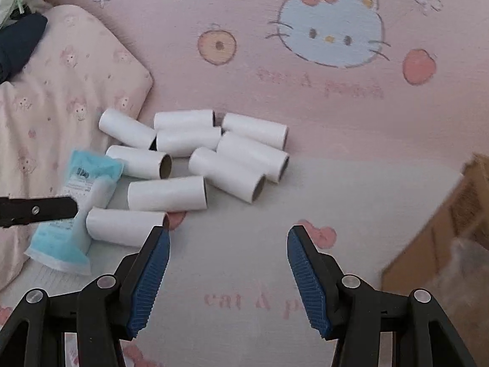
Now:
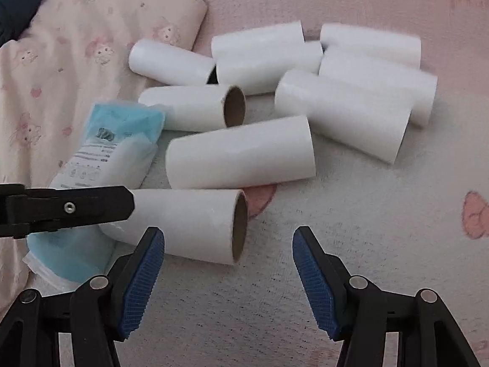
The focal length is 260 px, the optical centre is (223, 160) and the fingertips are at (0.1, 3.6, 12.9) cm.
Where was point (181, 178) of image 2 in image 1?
[135, 205]
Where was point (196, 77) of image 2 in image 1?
[143, 143]
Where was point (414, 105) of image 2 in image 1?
[267, 172]
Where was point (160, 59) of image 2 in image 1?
[120, 126]
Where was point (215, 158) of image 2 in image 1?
[155, 194]
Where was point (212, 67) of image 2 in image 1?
[153, 137]
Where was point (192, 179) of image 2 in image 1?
[141, 206]
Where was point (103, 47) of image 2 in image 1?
[80, 106]
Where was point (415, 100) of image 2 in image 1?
[269, 169]
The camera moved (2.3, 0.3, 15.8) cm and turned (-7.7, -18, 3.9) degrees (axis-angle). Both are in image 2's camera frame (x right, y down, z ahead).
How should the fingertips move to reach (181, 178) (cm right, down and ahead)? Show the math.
In image 1: (135, 205)
Lens distortion: too large to triangulate
Depth ≈ 16.8 cm
Right of the camera = (x - centre x) × depth / focal length = (181 - 223) × 16.8 / 260 = -2.7 cm
Down from the camera = (y - centre y) × depth / focal length = (178 - 160) × 16.8 / 260 = 1.2 cm
Offset = (right, down, depth) - fingertips = (-2.7, 1.2, 16.8) - (0.1, 3.6, 12.9) = (-2.8, -2.4, 3.9) cm
Would the fingertips close on that exact spot? no
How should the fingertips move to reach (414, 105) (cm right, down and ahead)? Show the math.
In image 1: (267, 172)
Lens distortion: too large to triangulate
Depth ≈ 13.3 cm
Right of the camera ≈ 12.5 cm
Down from the camera ≈ -3.6 cm
Offset = (right, down, depth) - fingertips = (12.5, -3.6, 13.3) - (0.1, 3.6, 12.9) = (12.4, -7.2, 0.4) cm
Would the fingertips close on that exact spot? no
